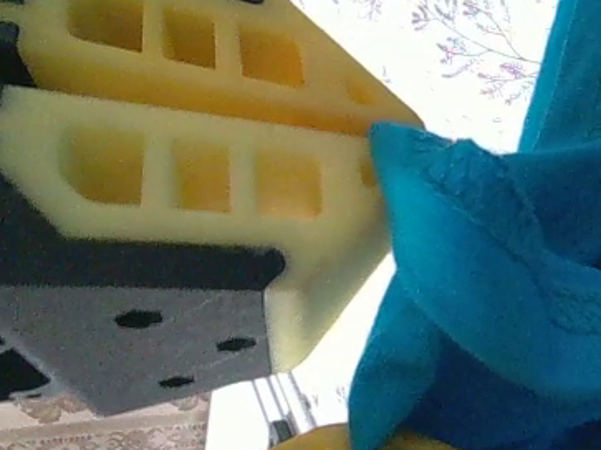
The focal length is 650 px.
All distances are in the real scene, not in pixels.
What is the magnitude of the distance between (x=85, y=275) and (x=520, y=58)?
7.06 inches

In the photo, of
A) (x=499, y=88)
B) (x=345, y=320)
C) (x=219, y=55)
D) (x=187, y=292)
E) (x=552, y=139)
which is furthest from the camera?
(x=345, y=320)

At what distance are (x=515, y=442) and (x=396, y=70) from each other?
0.730 feet

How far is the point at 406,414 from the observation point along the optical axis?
0.266 ft

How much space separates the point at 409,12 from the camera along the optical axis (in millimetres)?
280

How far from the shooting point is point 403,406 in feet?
0.262

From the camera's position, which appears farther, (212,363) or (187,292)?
(212,363)

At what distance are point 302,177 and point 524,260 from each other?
0.031m

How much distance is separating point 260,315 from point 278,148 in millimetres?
22

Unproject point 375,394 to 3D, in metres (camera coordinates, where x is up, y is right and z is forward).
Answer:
(-0.021, 0.009, 0.080)

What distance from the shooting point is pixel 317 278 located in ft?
0.263

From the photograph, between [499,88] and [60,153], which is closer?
[60,153]

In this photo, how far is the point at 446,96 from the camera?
0.252m

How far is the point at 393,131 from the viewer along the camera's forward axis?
87mm

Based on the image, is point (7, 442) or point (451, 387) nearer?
point (451, 387)

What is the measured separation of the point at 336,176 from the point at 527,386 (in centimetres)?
3.7

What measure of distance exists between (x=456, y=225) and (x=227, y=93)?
36 millimetres

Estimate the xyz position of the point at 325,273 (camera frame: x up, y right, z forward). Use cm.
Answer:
(-0.6, 0.3, 8.1)

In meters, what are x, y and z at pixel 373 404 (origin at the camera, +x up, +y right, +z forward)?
(-0.022, 0.009, 0.079)

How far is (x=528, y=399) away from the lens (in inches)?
3.54

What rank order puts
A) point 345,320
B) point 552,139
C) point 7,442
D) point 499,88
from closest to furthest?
point 552,139 < point 499,88 < point 345,320 < point 7,442

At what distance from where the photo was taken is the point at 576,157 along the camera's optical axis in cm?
10.6

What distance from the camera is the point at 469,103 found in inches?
9.30
